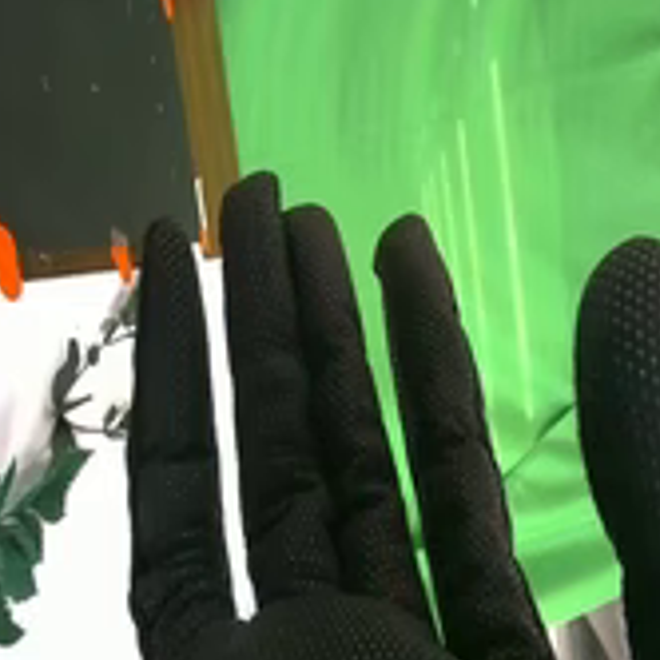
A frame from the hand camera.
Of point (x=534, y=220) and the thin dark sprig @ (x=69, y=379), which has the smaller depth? It looks like the thin dark sprig @ (x=69, y=379) is nearer.
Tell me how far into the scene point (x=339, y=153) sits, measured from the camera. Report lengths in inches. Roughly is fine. 50 inches or so.
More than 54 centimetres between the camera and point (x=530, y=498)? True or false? True.
